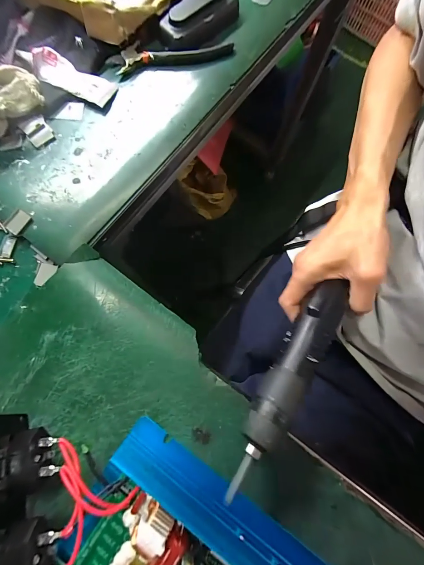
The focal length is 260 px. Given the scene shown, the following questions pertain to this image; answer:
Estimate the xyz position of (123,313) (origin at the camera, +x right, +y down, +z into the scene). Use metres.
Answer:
(-0.085, 0.030, 0.248)

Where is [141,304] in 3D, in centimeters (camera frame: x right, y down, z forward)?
(-7.0, 2.2, 25.6)

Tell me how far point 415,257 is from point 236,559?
0.296 metres

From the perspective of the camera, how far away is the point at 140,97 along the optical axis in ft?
0.961

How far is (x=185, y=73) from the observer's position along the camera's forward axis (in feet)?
0.993

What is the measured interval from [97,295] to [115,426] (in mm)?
117

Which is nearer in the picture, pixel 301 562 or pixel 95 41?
pixel 301 562

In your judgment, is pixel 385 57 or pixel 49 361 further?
pixel 385 57

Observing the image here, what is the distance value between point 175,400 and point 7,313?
0.180 m

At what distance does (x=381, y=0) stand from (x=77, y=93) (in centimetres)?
147.7

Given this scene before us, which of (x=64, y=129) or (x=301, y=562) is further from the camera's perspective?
(x=64, y=129)

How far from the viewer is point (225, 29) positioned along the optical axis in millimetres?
315

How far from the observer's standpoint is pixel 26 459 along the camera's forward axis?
0.191m

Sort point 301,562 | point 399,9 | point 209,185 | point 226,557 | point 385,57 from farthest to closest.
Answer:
point 209,185 > point 385,57 > point 399,9 > point 301,562 > point 226,557

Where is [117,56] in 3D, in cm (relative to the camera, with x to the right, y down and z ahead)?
(-11.2, -26.6, 29.3)

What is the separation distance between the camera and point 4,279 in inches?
9.78

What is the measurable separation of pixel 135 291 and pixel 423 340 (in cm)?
32.2

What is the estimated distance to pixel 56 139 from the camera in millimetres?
277

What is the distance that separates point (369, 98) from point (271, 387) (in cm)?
33.1

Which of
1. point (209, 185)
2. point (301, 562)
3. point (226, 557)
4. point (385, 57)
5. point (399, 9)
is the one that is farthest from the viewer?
point (209, 185)

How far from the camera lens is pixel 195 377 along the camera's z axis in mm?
244

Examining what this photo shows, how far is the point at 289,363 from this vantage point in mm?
233

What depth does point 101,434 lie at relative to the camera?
0.228m
